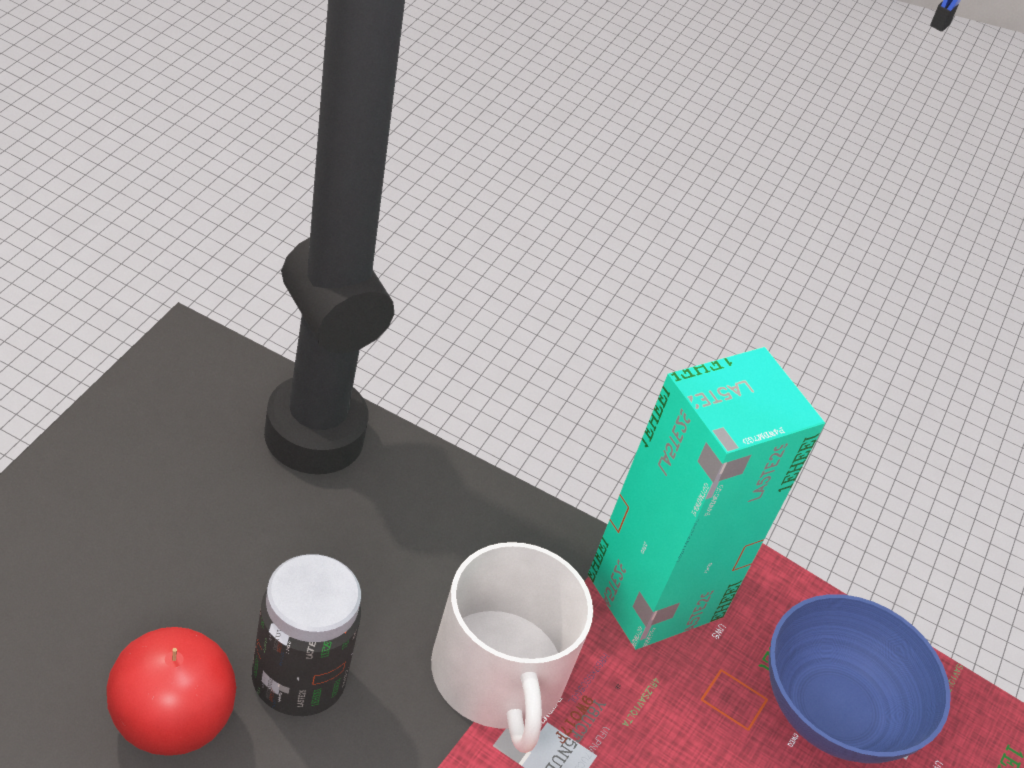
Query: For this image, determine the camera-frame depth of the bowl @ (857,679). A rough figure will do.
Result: 1063 millimeters
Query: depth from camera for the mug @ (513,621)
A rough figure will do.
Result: 1040 millimeters
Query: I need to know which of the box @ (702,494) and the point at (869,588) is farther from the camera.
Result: the point at (869,588)
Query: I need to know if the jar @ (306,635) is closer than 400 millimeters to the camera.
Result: no
